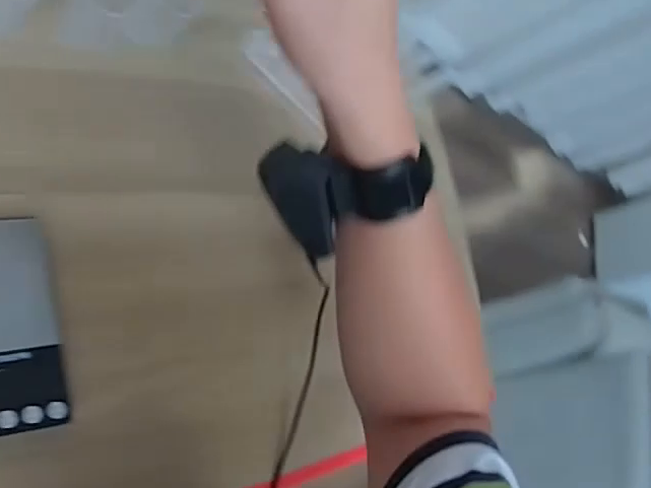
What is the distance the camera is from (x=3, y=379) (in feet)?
1.106

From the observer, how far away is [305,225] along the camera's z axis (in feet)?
1.165

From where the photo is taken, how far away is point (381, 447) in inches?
16.83

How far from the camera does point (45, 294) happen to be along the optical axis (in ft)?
1.212

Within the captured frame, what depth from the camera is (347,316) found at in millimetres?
402
